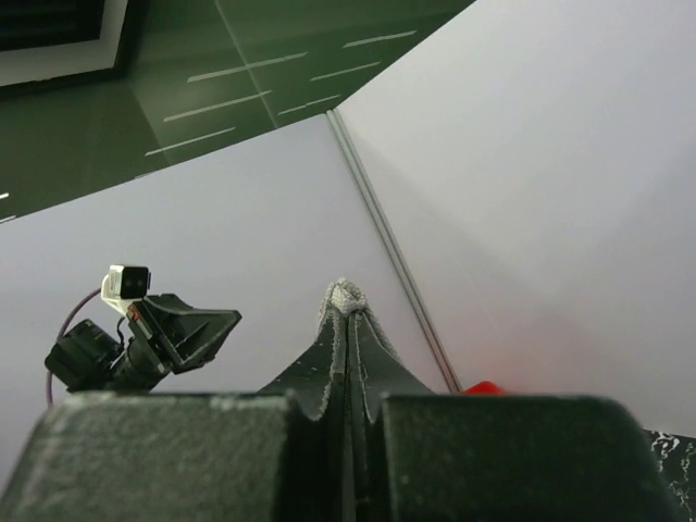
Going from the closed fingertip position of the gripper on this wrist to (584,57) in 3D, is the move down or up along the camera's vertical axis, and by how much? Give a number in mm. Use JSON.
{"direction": "up", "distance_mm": 355}

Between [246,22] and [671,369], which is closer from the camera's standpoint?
[671,369]

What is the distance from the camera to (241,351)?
38.72 inches

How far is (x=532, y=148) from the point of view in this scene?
31.61 inches

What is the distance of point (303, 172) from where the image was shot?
1.106m

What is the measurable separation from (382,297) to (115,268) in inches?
30.27

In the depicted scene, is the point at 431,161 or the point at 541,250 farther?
the point at 431,161

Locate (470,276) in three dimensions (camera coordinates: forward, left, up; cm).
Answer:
(105.8, -29.3, -2.7)

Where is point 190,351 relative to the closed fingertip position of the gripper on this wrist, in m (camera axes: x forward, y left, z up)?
(0.339, 0.184, -0.080)

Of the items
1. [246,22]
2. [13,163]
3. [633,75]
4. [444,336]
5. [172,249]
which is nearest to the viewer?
[633,75]

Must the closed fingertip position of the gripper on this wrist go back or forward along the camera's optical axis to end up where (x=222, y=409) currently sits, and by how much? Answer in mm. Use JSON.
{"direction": "back", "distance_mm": 116}

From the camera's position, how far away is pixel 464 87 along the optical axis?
84.9 cm

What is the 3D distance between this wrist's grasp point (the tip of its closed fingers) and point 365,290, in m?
1.012

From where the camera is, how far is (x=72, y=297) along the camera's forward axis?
84.3 centimetres

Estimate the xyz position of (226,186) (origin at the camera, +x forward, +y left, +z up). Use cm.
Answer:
(101.1, 29.9, 18.8)

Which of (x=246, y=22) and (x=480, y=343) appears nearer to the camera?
(x=480, y=343)

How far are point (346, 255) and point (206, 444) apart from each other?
1112 millimetres

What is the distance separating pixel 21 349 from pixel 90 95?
126.3cm

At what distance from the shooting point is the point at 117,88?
1.710 meters

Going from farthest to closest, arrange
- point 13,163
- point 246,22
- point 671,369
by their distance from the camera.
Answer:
1. point 246,22
2. point 13,163
3. point 671,369

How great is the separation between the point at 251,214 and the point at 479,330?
0.652 metres

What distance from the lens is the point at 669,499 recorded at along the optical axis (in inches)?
1.18

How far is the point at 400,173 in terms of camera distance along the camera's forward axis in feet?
3.529

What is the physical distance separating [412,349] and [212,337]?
82.7 cm

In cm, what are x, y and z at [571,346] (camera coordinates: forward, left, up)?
(93.2, -48.3, -17.8)

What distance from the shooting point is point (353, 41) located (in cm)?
209.7

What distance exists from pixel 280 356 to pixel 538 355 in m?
0.619
